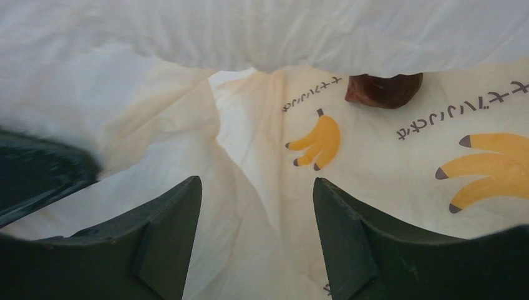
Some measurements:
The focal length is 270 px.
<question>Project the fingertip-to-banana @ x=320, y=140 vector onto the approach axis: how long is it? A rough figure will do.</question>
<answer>Approximately 9 centimetres</answer>
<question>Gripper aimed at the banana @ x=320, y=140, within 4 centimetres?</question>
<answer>No</answer>
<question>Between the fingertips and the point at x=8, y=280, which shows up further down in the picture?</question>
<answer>The point at x=8, y=280</answer>
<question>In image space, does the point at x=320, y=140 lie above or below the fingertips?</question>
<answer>Above</answer>
